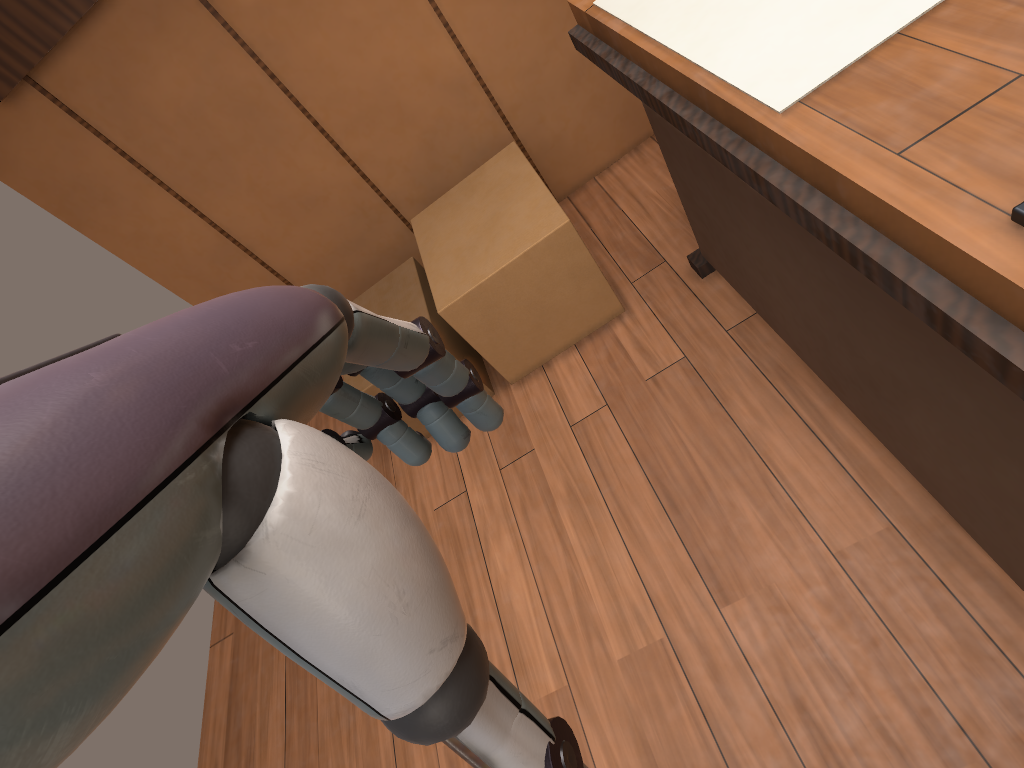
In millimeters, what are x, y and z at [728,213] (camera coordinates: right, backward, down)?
(463, -1169, -365)

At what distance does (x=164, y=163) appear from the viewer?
175.6 centimetres

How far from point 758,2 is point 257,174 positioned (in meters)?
1.632

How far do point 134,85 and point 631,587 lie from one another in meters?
1.966

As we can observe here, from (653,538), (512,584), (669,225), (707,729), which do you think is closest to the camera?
(707,729)

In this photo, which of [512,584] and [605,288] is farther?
[605,288]

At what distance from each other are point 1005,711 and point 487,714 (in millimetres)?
1234

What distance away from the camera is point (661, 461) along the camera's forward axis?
1435mm

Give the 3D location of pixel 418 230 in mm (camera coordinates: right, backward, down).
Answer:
(-318, -1860, -522)

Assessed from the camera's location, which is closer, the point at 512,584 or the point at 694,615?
the point at 694,615

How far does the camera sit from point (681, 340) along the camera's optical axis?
1594 mm

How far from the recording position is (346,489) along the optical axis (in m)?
0.083

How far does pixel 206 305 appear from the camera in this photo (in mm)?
97

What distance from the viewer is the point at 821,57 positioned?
0.658 meters

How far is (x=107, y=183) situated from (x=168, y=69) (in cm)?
43.4

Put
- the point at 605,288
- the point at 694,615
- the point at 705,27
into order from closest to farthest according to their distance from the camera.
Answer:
1. the point at 705,27
2. the point at 694,615
3. the point at 605,288

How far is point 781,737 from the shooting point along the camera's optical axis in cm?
102.9

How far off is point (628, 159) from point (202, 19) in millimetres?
1470

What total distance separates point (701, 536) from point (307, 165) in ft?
5.592

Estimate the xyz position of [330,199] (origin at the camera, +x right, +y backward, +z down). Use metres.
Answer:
(-0.658, -1.981, -0.669)

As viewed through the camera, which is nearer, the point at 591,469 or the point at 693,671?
the point at 693,671

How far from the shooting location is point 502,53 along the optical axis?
5.913 ft

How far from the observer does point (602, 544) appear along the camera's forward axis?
1.404 meters
